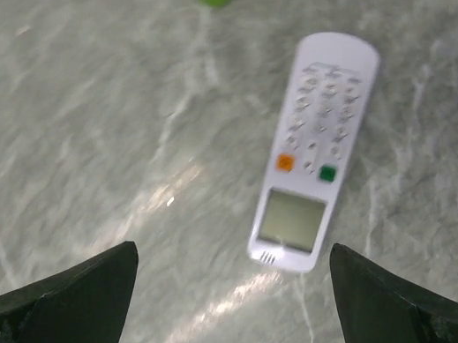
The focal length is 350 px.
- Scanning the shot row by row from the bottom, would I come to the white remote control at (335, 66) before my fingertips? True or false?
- false
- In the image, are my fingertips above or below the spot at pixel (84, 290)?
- above
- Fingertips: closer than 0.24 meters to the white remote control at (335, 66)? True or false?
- true
